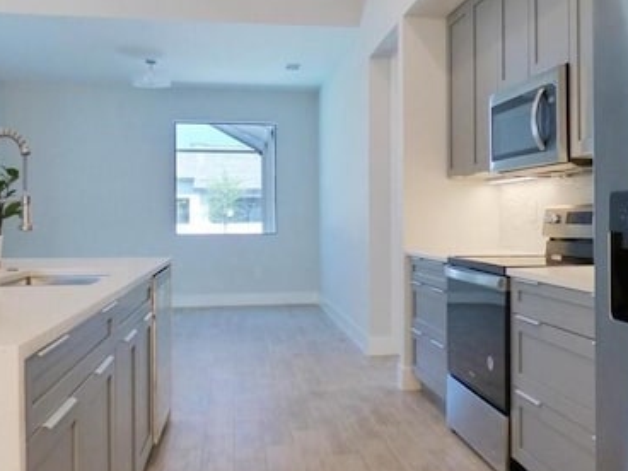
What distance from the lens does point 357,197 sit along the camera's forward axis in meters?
5.41

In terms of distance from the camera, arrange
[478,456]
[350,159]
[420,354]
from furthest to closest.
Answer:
[350,159], [420,354], [478,456]

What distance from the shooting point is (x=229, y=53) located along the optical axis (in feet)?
19.5

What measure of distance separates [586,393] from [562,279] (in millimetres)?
400

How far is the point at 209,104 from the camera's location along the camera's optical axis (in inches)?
301

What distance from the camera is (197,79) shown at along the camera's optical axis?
712 centimetres

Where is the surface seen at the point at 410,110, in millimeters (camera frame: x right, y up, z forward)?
(643, 833, 3906)

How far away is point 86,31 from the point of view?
5.27 metres

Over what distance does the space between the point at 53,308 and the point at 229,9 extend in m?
4.07

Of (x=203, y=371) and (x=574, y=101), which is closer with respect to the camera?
(x=574, y=101)

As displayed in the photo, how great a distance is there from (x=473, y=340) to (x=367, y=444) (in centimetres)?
76

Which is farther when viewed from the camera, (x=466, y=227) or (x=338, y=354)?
(x=338, y=354)

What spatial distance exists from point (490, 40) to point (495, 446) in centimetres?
214

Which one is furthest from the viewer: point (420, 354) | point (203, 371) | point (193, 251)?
point (193, 251)

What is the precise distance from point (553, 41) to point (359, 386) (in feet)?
8.20

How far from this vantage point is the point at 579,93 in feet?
8.04

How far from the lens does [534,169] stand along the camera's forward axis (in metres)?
2.95

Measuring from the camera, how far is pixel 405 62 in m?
3.94

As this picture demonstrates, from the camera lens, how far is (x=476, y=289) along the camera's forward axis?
2795mm

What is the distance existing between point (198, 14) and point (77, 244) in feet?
12.4

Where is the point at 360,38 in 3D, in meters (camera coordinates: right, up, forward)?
(0.42, 1.73, 5.18)

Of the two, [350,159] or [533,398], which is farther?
[350,159]

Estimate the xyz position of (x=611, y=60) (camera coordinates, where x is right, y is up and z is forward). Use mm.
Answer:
(753, 442, 1457)
